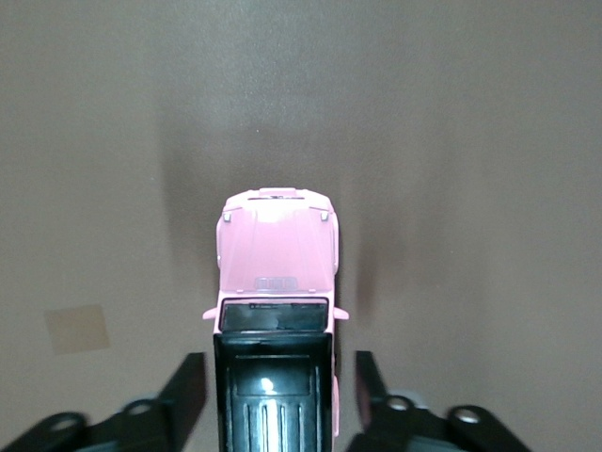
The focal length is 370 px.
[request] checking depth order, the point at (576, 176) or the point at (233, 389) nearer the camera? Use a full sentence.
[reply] Checking the point at (576, 176) against the point at (233, 389), the one with less depth is the point at (233, 389).
